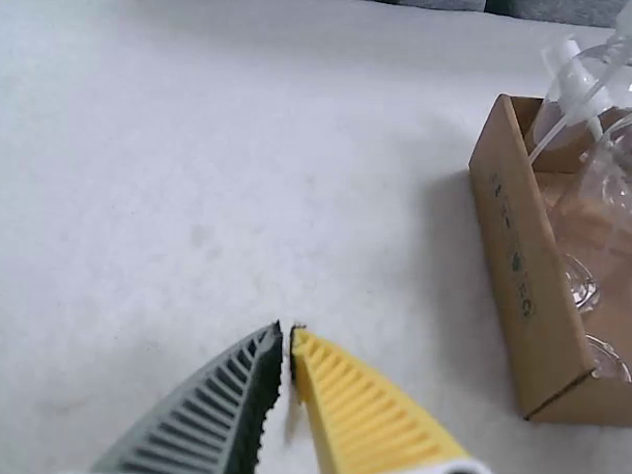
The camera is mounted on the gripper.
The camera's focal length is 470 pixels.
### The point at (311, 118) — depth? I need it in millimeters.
346 millimeters

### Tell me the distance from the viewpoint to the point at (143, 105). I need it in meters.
0.334 meters

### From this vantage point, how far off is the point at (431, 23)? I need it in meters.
0.430 meters

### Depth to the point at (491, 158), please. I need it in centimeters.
28.8 centimeters

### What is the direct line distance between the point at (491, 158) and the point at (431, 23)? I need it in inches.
8.0 inches

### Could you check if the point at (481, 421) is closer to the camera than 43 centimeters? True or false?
True

